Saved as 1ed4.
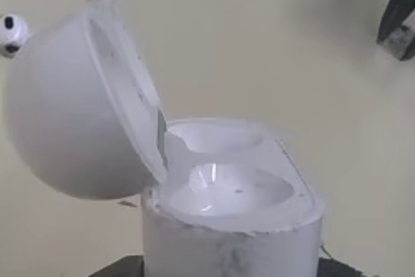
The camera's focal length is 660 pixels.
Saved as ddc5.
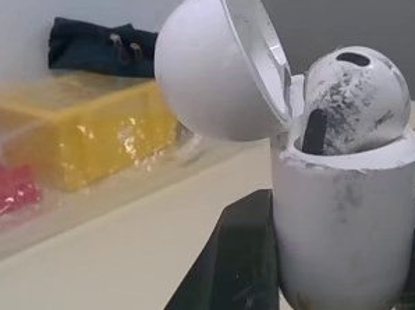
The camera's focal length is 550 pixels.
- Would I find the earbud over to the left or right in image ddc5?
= right
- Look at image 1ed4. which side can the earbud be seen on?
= left
